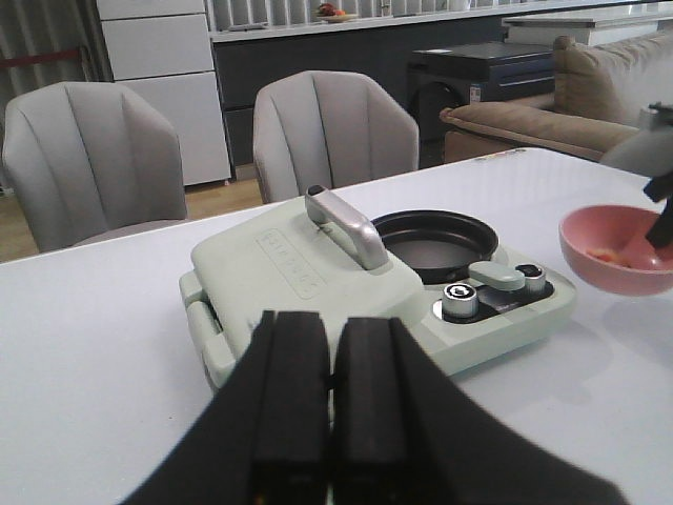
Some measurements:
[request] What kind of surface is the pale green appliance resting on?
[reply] A white tabletop
[request] Tell me: pixel (407, 198) or pixel (491, 157), which is nearer the camera?
[reply] Pixel (407, 198).
[request] Let me know the depth of the maker at (306, 285).
[reply] Approximately 457 mm.
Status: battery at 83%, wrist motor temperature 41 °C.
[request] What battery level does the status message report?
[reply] 83%
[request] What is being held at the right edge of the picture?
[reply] A pink bowl
[request] Answer this for the image: pixel (238, 300) closer to the camera than pixel (307, 330)?
[reply] No.
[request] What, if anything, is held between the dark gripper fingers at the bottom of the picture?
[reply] The gripper doesn't appear to be holding anything.
